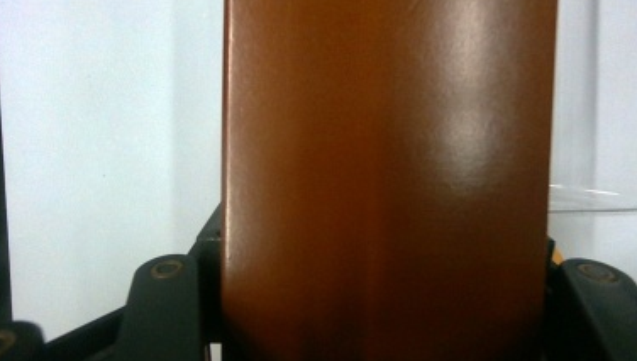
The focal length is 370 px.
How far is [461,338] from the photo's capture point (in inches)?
2.75

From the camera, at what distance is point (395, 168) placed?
68 mm

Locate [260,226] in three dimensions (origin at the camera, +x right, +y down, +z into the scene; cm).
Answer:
(-1.1, 0.9, 7.0)

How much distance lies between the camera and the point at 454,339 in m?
0.070

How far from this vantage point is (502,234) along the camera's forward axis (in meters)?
0.068

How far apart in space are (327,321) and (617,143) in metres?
0.228

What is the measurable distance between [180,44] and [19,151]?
11.4 centimetres

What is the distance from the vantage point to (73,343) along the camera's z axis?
65 mm

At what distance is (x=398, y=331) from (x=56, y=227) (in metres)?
0.226

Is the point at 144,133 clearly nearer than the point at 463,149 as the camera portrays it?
No

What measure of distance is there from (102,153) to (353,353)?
202 mm

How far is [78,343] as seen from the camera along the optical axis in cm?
6.5

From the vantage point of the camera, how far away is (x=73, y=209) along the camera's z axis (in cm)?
21.7

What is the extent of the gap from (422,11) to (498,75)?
1.8 centimetres

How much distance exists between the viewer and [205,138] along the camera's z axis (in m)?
0.214

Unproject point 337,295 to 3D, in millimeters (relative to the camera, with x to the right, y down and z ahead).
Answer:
(4, 22, 70)

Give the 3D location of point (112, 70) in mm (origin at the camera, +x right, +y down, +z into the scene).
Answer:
(-119, -64, 213)

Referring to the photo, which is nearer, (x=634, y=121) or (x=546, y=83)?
(x=546, y=83)

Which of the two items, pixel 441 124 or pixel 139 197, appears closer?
pixel 441 124

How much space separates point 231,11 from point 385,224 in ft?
0.159

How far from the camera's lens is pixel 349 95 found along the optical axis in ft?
0.222
